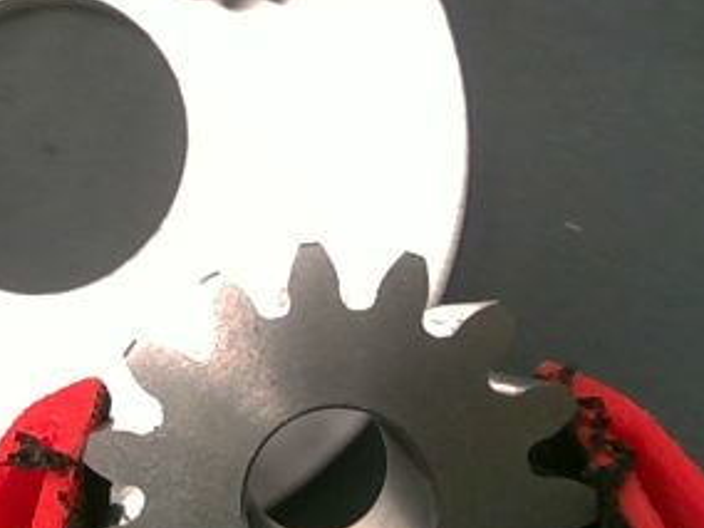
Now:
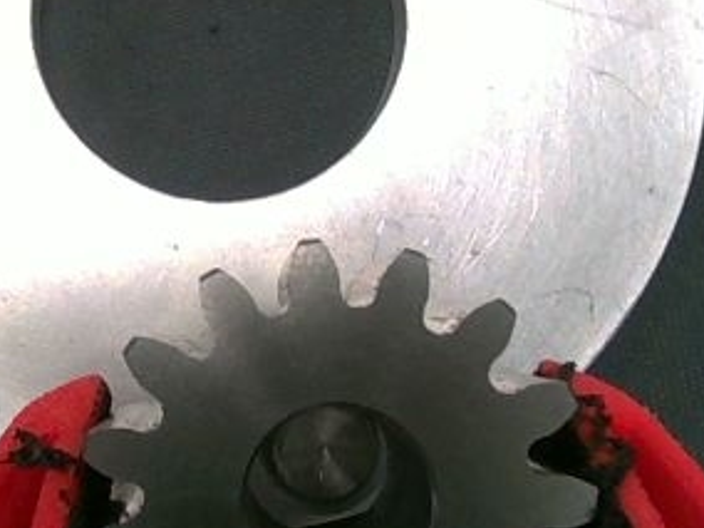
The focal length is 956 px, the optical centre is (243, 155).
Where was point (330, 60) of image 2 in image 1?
[146, 152]
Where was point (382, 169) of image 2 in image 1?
[198, 235]
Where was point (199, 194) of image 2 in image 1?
[62, 286]
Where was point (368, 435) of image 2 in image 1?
on the gripper
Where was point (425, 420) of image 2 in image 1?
on the gripper
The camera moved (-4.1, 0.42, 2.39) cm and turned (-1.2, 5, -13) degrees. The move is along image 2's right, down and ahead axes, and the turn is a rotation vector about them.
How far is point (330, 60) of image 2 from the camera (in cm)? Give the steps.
Same point in image 1: (146, 152)
Lens distortion: small
Without the rotation = (146, 152) rotated by (1.2, -5, 13) degrees = (67, 100)
Parallax in x = 67 - 330 = -263 px
Pixels from centre = 67 - 243 = -176 px
Depth = (focal length · move right - pixels from centre · move ahead) / parallax = (956 · (-4.1) - (-176) · 2.39) / (-263) = (-3919.6 - (-420.64)) / (-263) = -3498.96 / (-263) = 13.3 cm
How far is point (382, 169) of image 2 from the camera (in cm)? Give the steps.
Same point in image 1: (198, 235)
Lens distortion: small
Without the rotation = (198, 235) rotated by (1.2, -5, 13) degrees = (100, 194)
Parallax in x = 100 - 382 = -282 px
Pixels from centre = 100 - 243 = -143 px
Depth = (focal length · move right - pixels from centre · move ahead) / parallax = (956 · (-4.1) - (-143) · 2.39) / (-282) = (-3919.6 - (-341.77)) / (-282) = -3577.83 / (-282) = 12.7 cm
